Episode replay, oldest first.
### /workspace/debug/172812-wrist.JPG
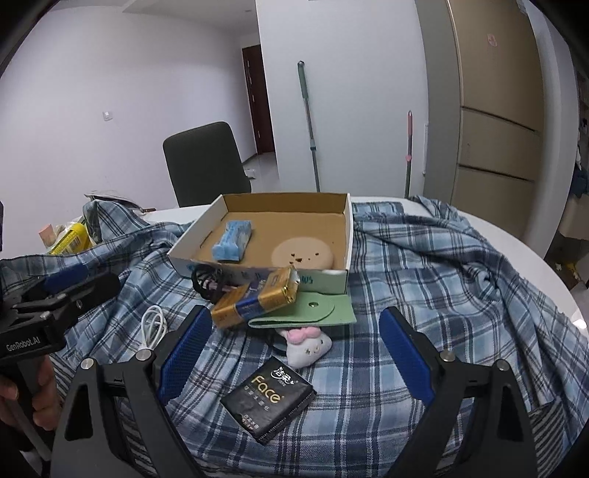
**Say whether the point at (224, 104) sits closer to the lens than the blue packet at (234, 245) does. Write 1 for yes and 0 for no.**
0

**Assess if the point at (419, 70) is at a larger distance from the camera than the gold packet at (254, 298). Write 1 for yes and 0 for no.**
1

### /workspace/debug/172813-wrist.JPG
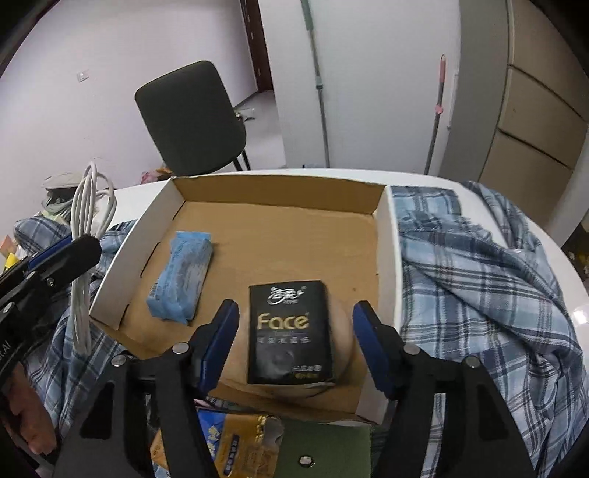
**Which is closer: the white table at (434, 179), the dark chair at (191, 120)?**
The white table.

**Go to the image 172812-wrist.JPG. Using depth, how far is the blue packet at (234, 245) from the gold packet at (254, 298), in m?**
Approximately 0.135 meters.

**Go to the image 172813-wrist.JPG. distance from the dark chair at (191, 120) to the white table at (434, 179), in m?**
Approximately 0.889 meters.

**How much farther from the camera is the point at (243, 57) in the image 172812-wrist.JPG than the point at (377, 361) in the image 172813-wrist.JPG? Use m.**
2.823 meters.

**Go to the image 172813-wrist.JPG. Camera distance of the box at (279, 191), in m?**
Approximately 0.218 meters.

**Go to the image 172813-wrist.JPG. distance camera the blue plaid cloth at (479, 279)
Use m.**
Approximately 0.139 meters.

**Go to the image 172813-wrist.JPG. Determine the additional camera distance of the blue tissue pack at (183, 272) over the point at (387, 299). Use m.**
Approximately 0.031 meters.

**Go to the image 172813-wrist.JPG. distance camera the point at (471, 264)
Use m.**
Approximately 0.148 meters.

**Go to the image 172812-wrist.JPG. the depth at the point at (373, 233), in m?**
Approximately 0.333 meters.

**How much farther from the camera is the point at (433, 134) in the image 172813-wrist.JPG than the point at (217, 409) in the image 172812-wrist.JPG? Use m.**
0.538 meters.

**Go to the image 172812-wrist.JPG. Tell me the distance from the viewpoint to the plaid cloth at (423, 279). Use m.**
Approximately 0.252 meters.

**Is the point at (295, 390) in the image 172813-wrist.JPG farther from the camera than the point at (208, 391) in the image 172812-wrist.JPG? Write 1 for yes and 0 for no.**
0

